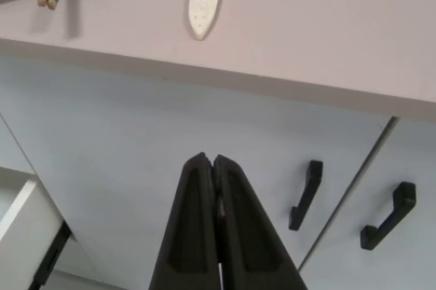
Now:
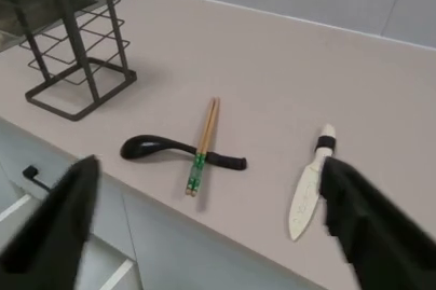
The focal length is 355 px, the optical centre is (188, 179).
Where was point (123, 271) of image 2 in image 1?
[24, 196]
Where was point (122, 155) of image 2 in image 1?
out of view
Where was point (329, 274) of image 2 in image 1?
[252, 60]
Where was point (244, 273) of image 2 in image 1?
[155, 116]
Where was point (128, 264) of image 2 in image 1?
[30, 185]
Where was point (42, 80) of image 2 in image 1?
out of view
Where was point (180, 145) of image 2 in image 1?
out of view
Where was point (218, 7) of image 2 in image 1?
out of view
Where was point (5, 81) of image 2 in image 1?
out of view
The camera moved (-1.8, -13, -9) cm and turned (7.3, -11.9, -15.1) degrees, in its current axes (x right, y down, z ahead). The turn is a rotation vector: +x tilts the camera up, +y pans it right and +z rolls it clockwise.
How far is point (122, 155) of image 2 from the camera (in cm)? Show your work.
Match in image 1: out of view, so can't triangulate
Depth ≈ 46.7 cm
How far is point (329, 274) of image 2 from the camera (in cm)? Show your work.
Match in image 1: (252, 60)
Lens distortion: small
Corrected for the turn = (252, 60) rotated by (-7.3, 11.9, 15.1) degrees = (353, 133)
Disparity in y = 133 - 274 = -141 px
Pixels from centre = 133 - 179 = -46 px
Depth = (focal length × move down - pixels from centre × move ahead) / disparity = (355 × (-13) - (-46) × (-9)) / (-141) = (-4615 - 414) / (-141) = -5029 / (-141) = 35.7 cm
